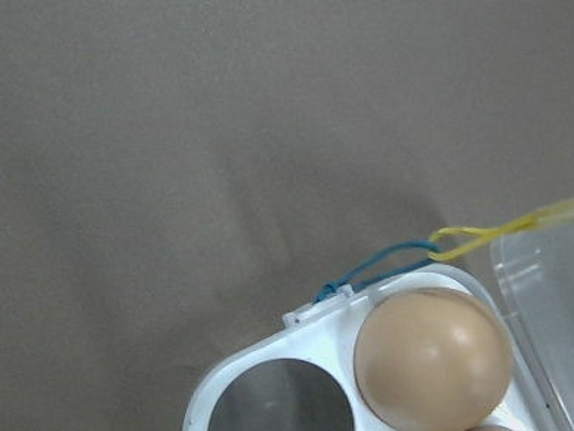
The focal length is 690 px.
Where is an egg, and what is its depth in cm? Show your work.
Location: (432, 348)
Opposite edges: (354, 362), (512, 362)
Size in the image = 512 - 354 = 158 px
Physical size: about 4.5 cm
Distance from the camera = focal length * physical size / size in the image = 690 * 4.5 / 158 = 19.7 cm
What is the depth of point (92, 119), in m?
0.219
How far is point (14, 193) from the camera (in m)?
0.208
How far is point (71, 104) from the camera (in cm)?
21.8
